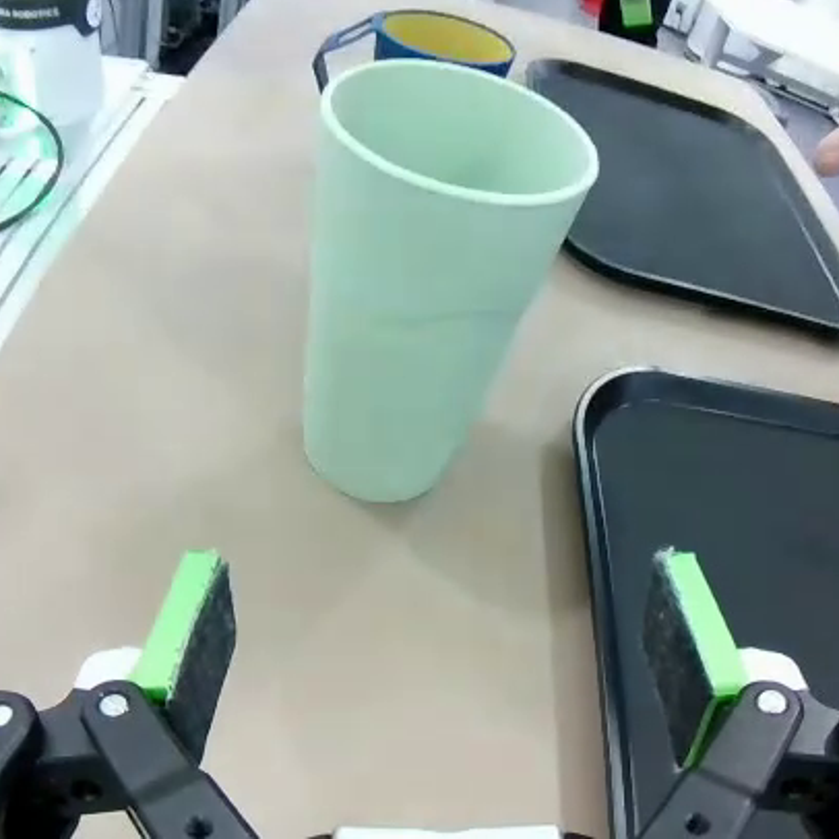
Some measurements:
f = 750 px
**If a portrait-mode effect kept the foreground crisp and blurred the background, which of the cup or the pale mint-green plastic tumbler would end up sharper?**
the pale mint-green plastic tumbler

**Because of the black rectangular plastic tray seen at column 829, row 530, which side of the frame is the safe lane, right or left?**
left

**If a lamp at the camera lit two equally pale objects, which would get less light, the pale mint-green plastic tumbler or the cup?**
the cup

